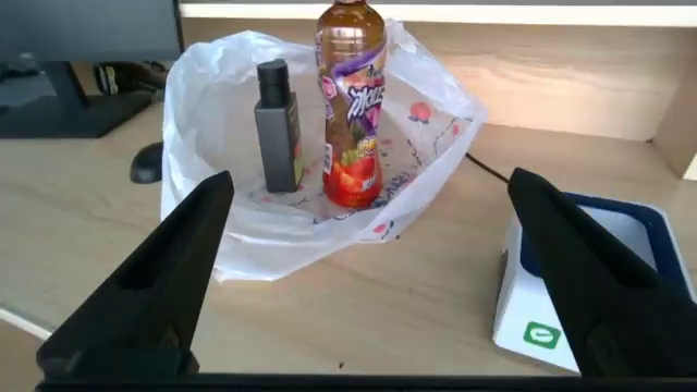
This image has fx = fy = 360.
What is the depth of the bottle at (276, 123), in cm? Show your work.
Actual span: about 13.5 cm
Edge pixels: (271, 62), (283, 192)
Span in pixels = sqrt((283 - 271)^2 + (192 - 62)^2) = 131 px
Depth = focal length * actual span / span in pixels = 360 * 13.5 / 131 = 37.1 cm
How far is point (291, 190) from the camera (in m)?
0.393
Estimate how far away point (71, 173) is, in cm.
46.1
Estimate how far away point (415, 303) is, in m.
0.274
